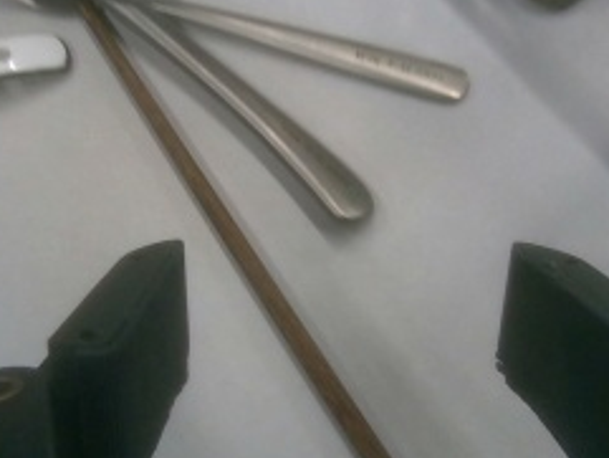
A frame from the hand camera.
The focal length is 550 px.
Q: what is distance of the counter at (16, 269) to the camera
Give it in inches.
A: 6.6 inches
Q: Which is closer to the camera if you compare the spot at (31, 145) and the spot at (178, 441)?
A: The spot at (178, 441)
Q: How far off is the spot at (526, 322) from whoever took this picture? Give it in inches.
A: 3.7 inches
Q: So how far is the spot at (31, 145) from the counter at (16, 269)? Give it in inches.
A: 1.7 inches
Q: Camera-to-spot at (183, 201) range? Give it in inches.
A: 6.8 inches
Q: Please estimate how far the spot at (526, 322) lies from the spot at (178, 441). Give it in inches.
A: 4.1 inches
Q: Distance from the spot at (466, 130) to the spot at (183, 201)? Give it in inches.
A: 3.7 inches
Q: So how far away from us is the spot at (327, 251) in this picture? Give it in inches.
A: 6.6 inches
